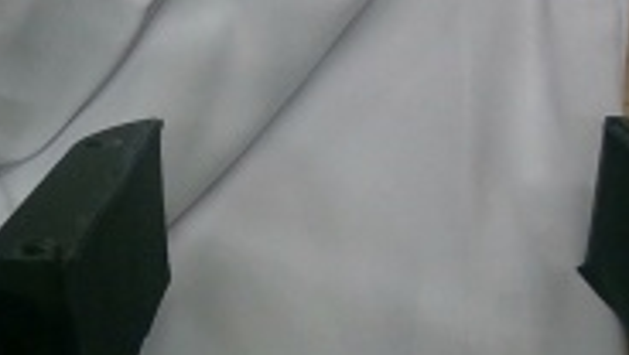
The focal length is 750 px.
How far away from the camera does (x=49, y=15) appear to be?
11.8 cm

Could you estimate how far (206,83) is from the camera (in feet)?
0.350

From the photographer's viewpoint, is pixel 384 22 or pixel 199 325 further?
pixel 384 22

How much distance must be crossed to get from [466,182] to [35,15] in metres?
0.073

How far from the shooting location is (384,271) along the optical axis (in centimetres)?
9.5

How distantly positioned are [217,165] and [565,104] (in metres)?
0.049

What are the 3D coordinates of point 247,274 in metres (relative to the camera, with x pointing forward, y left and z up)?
(0.097, 0.009, -0.012)

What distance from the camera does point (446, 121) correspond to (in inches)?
4.09

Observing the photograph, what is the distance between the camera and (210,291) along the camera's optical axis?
9.6 cm

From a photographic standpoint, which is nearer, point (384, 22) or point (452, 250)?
point (452, 250)

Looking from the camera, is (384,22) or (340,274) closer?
(340,274)

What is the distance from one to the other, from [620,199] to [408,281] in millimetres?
27

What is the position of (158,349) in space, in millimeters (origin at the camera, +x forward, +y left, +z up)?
(94, 19, -21)

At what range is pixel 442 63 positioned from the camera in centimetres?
11.0

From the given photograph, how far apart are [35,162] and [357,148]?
4.6cm

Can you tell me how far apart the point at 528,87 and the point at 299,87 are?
33 millimetres

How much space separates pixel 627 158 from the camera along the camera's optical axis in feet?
0.270

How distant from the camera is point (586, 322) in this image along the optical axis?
0.089m

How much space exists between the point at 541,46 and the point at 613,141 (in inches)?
1.17

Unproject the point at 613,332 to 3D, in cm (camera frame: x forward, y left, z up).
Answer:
(8.8, -3.5, -1.8)

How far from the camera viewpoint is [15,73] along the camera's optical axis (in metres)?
0.115
